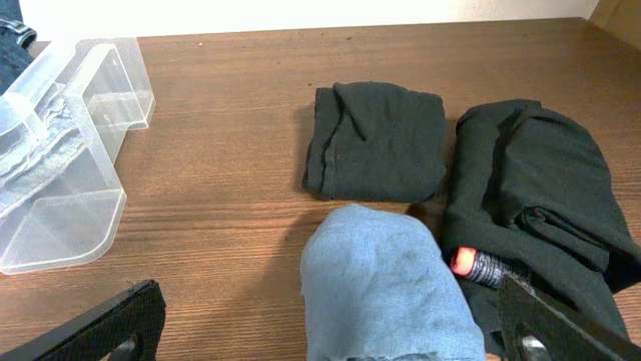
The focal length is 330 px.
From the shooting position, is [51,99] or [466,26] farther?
[466,26]

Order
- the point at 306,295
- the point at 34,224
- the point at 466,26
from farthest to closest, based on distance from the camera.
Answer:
the point at 466,26 > the point at 34,224 > the point at 306,295

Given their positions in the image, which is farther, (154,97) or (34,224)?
(154,97)

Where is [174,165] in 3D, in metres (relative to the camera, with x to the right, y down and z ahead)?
(-0.146, -0.014, 0.331)

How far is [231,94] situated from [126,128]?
0.130 meters

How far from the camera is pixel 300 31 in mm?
557

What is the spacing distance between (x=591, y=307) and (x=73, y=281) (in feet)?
1.137

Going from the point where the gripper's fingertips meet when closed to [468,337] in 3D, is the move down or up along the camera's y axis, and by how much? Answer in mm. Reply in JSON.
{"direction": "down", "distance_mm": 35}

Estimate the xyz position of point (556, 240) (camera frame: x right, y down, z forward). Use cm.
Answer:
(15.5, 4.0, 20.9)

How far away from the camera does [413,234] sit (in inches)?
7.80

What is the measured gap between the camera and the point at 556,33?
54.4 centimetres

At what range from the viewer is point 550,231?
21.3cm

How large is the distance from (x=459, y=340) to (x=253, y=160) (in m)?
0.248

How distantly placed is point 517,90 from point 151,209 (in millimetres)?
454

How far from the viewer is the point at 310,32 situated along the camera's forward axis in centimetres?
55.4

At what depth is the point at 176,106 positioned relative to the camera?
405mm

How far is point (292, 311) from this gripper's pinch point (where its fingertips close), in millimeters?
145

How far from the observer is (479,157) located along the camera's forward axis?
0.267 meters

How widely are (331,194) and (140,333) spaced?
0.682 ft

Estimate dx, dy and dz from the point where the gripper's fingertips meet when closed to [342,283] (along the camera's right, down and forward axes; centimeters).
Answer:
(1.3, 2.0, 7.8)

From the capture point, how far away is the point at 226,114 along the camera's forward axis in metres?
0.391

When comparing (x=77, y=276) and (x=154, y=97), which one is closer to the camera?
(x=77, y=276)

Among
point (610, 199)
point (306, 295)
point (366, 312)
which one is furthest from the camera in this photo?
point (610, 199)

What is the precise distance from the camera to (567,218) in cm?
21.4

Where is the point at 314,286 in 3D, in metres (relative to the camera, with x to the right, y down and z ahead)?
(-0.001, 0.059, 0.179)

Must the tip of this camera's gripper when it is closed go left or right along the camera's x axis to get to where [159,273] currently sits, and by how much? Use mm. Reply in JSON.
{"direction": "left", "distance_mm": 121}

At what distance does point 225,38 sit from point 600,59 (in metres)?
0.580
